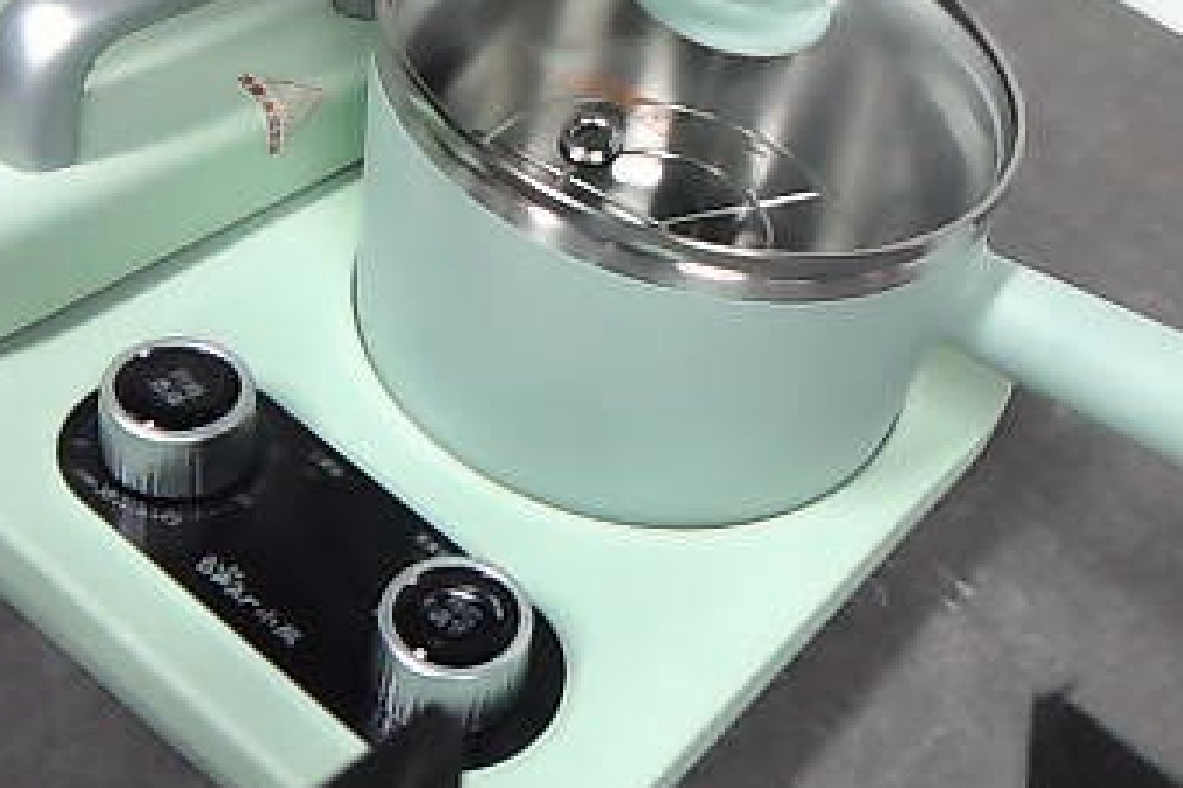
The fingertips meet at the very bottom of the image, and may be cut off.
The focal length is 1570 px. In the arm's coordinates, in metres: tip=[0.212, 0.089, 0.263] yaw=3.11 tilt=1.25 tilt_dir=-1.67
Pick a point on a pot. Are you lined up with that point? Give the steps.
Pot: at (645, 330)
Going straight down, the gripper lands: below the image
Gap right in the image: about 0.001 m
Gap up in the image: about 0.191 m
Image right, in the arm's axes = (cos(yaw), sin(yaw)) = (cos(3.11), sin(3.11)) = (-1.000, 0.032)
Image up, in the arm's axes = (-sin(yaw), cos(yaw)) = (-0.032, -1.000)
Move = gap right * image right + gap up * image up = 0.001 * (-1.000, 0.032) + 0.191 * (-0.032, -1.000) = (-0.007, -0.191) m
Target = tip + move = (0.212, 0.089) + (-0.007, -0.191) = (0.205, -0.102) m
Length of the move = sqrt((-0.007)^2 + (-0.191)^2) = 0.191 m
Lined up (within 0.02 m)? 0.191 >= 0.02, so no
